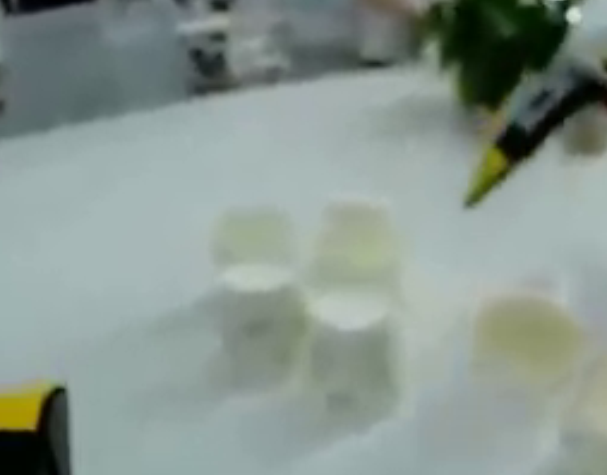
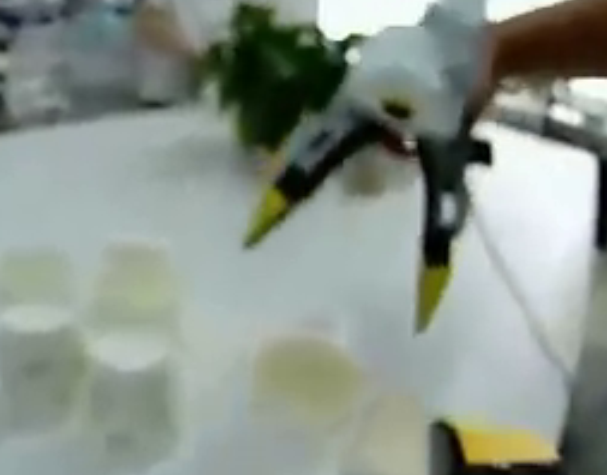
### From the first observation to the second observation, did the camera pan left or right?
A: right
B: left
A

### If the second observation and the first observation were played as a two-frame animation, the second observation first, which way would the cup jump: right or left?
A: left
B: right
B

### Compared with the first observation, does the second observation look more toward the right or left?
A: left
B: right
B

